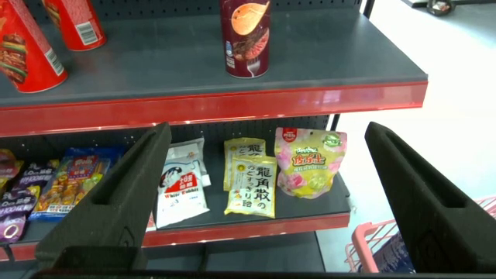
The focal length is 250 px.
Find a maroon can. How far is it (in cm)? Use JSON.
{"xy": [246, 37], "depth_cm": 32.9}
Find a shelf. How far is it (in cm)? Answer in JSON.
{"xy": [232, 101], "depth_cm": 35.7}
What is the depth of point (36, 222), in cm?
66.7
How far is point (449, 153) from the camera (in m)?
1.501
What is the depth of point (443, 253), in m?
0.071
